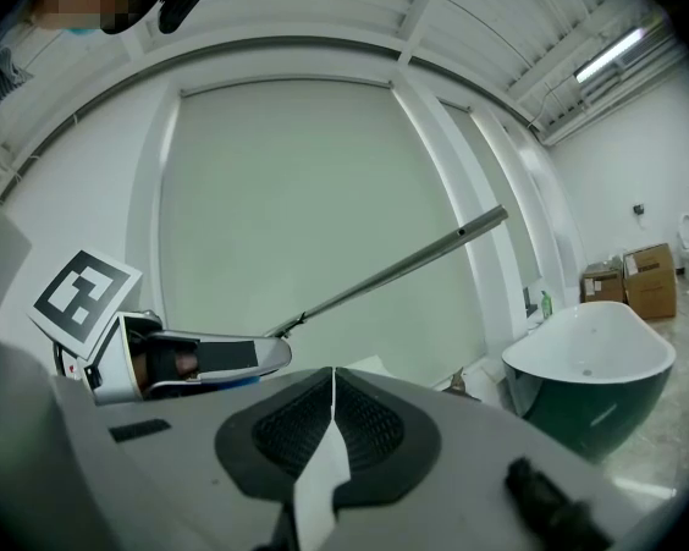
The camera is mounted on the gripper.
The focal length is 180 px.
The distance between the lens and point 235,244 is 674 millimeters.
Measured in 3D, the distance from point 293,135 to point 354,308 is 941 millimeters.
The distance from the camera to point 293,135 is 823 millimeters.
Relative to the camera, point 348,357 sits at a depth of 734 millimeters.
